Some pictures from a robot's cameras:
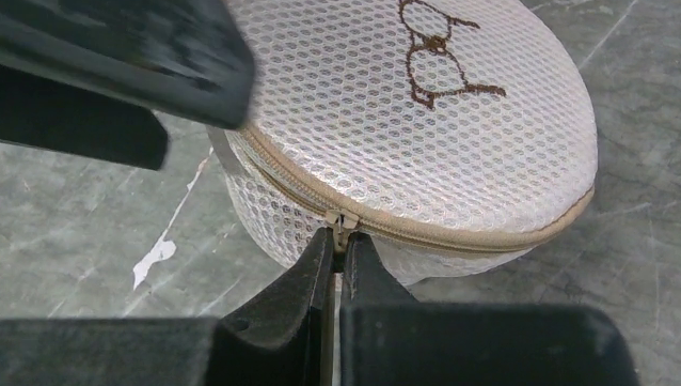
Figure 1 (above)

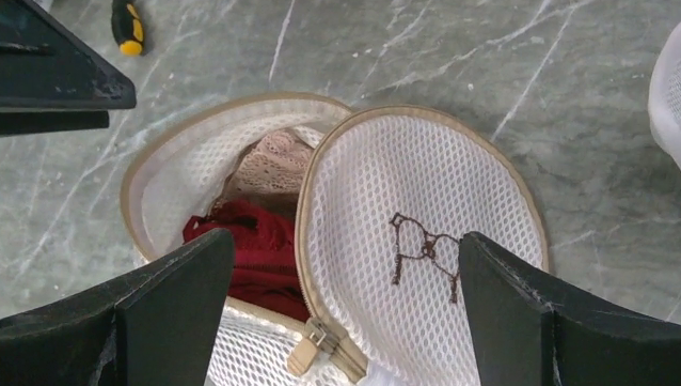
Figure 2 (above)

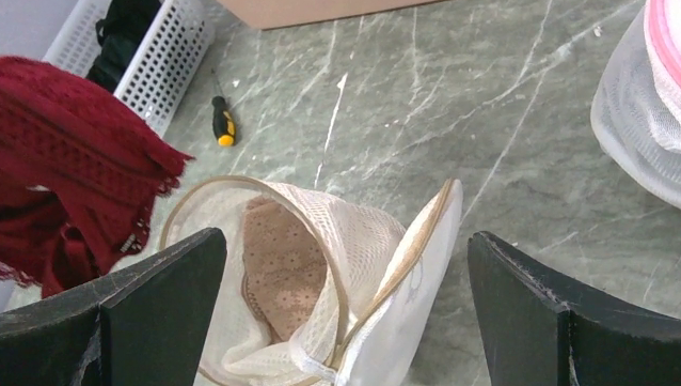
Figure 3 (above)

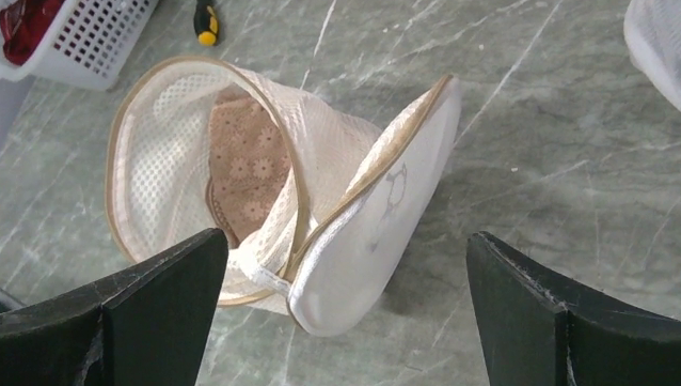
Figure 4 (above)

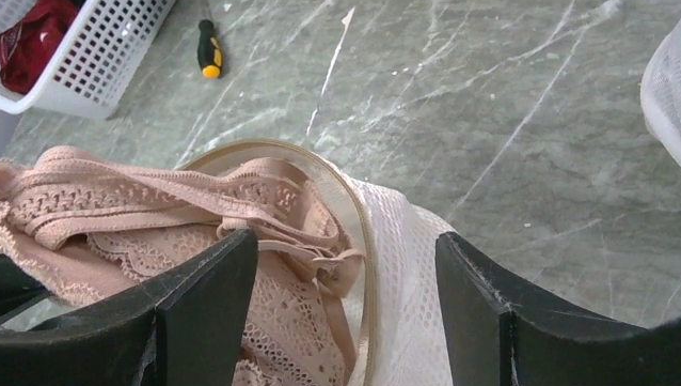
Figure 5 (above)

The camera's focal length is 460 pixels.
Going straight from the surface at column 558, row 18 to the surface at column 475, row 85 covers 8 cm.
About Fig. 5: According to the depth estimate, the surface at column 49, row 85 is 49 cm from the camera.
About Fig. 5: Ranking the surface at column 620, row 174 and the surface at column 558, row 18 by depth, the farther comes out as the surface at column 558, row 18.
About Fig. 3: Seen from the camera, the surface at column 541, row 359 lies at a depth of 9 cm.
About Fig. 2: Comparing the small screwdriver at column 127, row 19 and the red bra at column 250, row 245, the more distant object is the small screwdriver.
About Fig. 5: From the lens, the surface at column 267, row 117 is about 47 cm away.
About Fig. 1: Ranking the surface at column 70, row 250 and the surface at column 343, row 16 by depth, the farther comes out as the surface at column 70, row 250.
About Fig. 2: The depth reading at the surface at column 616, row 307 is 8 cm.
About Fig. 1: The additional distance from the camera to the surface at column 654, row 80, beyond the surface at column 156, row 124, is 13 cm.
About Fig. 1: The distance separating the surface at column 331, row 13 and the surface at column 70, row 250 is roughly 22 cm.
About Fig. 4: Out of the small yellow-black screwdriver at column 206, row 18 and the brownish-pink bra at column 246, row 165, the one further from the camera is the small yellow-black screwdriver.
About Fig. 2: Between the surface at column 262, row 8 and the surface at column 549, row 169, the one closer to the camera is the surface at column 549, row 169.
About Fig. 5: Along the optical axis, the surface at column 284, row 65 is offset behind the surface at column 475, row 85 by 11 cm.
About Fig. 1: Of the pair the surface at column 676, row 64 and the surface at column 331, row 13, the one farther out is the surface at column 676, row 64.
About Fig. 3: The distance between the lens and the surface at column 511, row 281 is 10 cm.
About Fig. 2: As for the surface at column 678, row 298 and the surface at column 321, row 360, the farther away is the surface at column 678, row 298.
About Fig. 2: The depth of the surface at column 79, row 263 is 41 cm.
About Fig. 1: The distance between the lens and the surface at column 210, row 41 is 8 cm.
